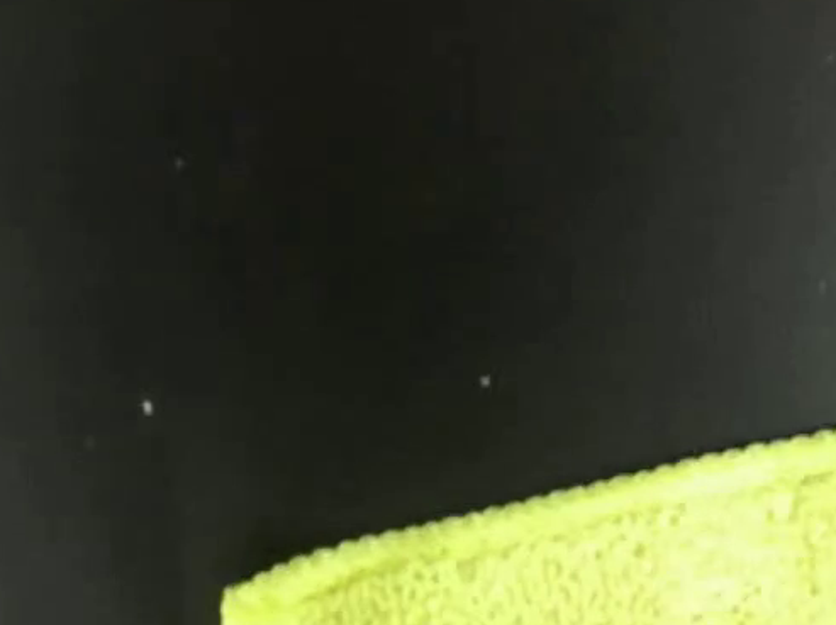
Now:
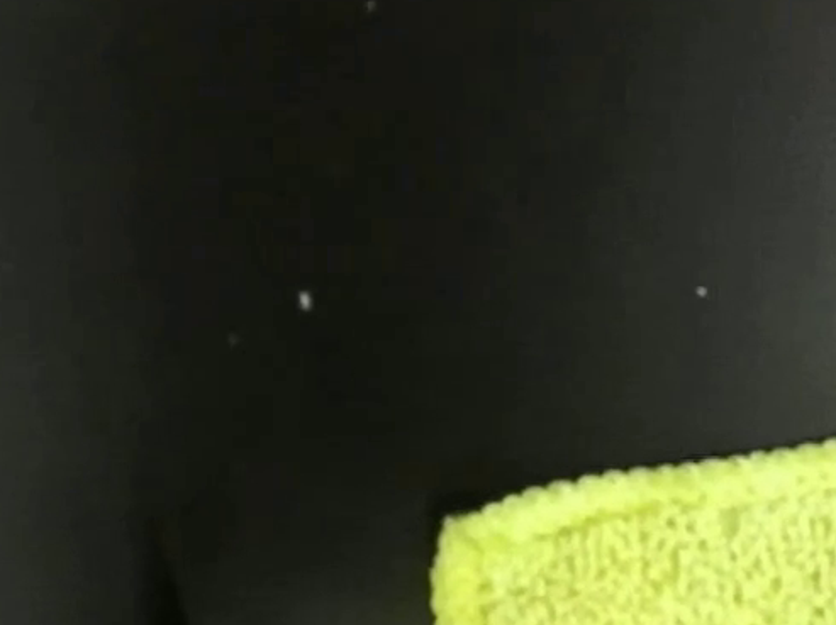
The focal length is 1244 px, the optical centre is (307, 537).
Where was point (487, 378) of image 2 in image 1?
[296, 462]
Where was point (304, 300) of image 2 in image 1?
[146, 407]
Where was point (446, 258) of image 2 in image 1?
[252, 367]
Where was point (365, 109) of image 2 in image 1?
[172, 253]
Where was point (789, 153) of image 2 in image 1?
[525, 265]
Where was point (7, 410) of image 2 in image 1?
out of view
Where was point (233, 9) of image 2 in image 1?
[58, 182]
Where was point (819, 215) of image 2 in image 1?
[558, 314]
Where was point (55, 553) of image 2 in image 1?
out of view
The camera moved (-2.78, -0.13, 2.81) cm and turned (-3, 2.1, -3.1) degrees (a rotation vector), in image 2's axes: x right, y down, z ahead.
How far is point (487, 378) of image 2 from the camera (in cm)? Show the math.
Same point in image 1: (296, 462)
Lens distortion: small
Without the rotation = (296, 462) rotated by (3, -2.1, 3.1) degrees = (256, 395)
Parallax in x = 256 - 487 = -231 px
Pixels from centre = 256 - 307 = -51 px
Depth = (focal length * move right - pixels from centre * move ahead) / parallax = (1244 * (-2.78) - (-51) * 2.81) / (-231) = (-3458.32 - (-143.31)) / (-231) = -3315.01 / (-231) = 14.4 cm
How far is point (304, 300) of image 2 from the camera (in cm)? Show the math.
Same point in image 1: (146, 407)
Lens distortion: small
Without the rotation = (146, 407) rotated by (3, -2.1, 3.1) degrees = (107, 330)
Parallax in x = 107 - 304 = -197 px
Pixels from centre = 107 - 307 = -200 px
Depth = (focal length * move right - pixels from centre * move ahead) / parallax = (1244 * (-2.78) - (-200) * 2.81) / (-197) = (-3458.32 - (-562)) / (-197) = -2896.32 / (-197) = 14.7 cm
